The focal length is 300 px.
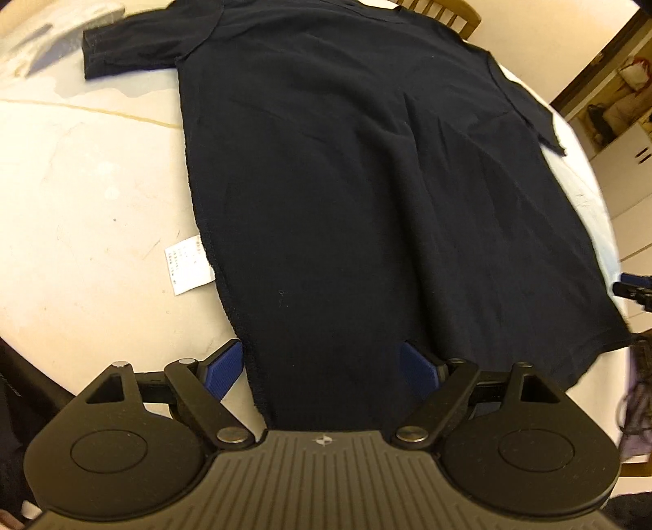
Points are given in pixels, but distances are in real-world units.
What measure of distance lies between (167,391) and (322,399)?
100mm

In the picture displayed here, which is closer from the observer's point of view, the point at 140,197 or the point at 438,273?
the point at 140,197

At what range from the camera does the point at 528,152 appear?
1.130ft

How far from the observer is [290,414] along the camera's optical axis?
0.16 meters

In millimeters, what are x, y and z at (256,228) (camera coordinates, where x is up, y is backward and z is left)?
(28, -190, 42)

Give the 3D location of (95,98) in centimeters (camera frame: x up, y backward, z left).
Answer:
(16.0, -19.0, 20.9)

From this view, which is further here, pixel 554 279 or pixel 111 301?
pixel 554 279

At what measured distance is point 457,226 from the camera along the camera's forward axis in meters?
0.24

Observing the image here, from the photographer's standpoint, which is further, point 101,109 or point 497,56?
point 497,56

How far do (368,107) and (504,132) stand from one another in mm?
225

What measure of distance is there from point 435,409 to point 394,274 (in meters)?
0.14

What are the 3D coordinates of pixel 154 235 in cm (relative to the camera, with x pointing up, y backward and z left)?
(2.4, -17.2, 10.5)

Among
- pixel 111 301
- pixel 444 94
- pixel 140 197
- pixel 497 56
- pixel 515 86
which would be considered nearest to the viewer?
pixel 111 301

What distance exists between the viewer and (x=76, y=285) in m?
0.14

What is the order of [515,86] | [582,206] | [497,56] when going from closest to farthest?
[582,206]
[515,86]
[497,56]

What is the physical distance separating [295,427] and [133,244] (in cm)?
14.6

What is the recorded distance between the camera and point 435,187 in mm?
245

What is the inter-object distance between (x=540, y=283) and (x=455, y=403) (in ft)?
0.84

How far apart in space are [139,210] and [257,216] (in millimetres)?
80

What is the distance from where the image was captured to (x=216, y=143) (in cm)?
20.4

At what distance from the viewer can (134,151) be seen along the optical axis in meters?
0.18

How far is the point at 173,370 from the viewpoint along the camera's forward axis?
8.9 cm

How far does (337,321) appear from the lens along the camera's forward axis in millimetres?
184
